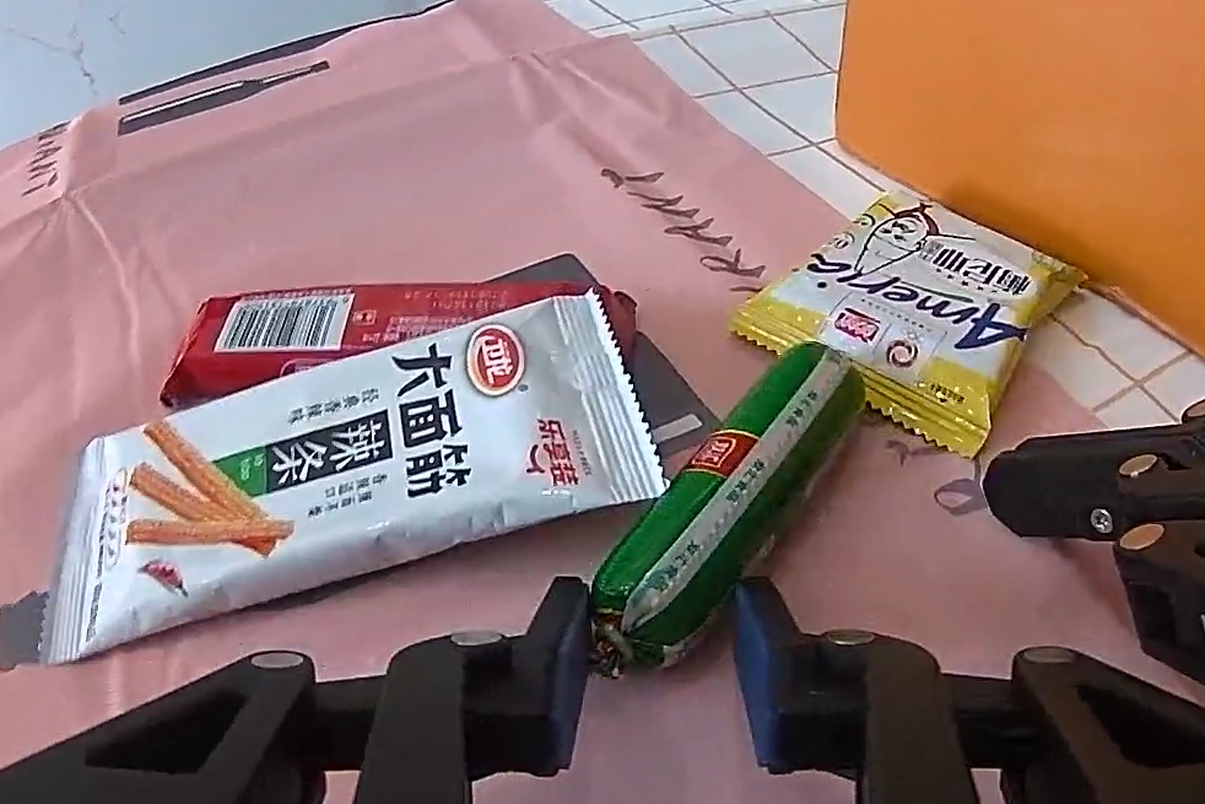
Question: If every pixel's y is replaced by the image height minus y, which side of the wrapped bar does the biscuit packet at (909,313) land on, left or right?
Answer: right

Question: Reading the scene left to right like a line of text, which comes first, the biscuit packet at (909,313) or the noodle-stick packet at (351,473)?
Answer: the noodle-stick packet

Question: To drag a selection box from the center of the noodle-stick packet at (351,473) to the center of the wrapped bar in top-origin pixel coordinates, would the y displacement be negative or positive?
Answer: negative

